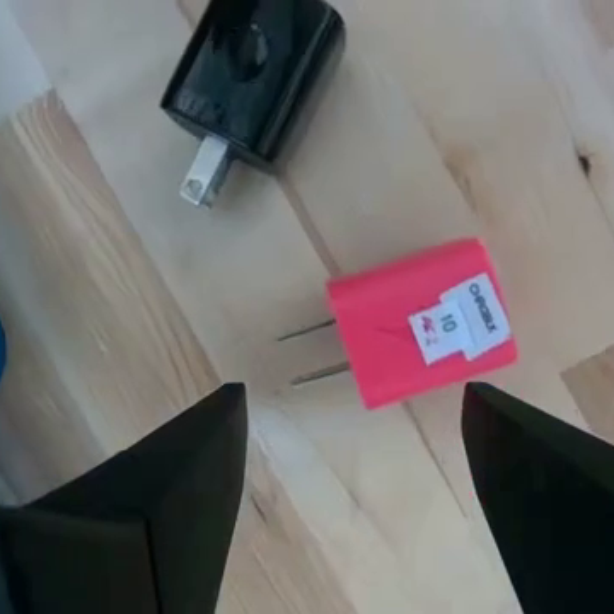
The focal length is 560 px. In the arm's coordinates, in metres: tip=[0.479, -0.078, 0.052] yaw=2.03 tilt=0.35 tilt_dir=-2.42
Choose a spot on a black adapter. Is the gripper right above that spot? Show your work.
Black adapter: pixel (265, 45)
Spot straight below the gripper: (361, 392)
Offset right in the picture ~ -0.021 m
Offset up in the picture ~ 0.081 m
Picture right, in the arm's axes = (cos(yaw), sin(yaw)) = (cos(2.03), sin(2.03)) = (-0.443, 0.896)
Picture up, in the arm's axes = (-sin(yaw), cos(yaw)) = (-0.896, -0.443)
Move = offset right * picture right + offset up * picture up = -0.021 * (-0.443, 0.896) + 0.081 * (-0.896, -0.443) = (-0.063, -0.055) m
Target = tip + move = (0.479, -0.078) + (-0.063, -0.055) = (0.416, -0.133) m
Length of the move = sqrt((-0.063)**2 + (-0.055)**2) = 0.084 m
Lined up (within 0.02 m)? 0.084 >= 0.02, so no
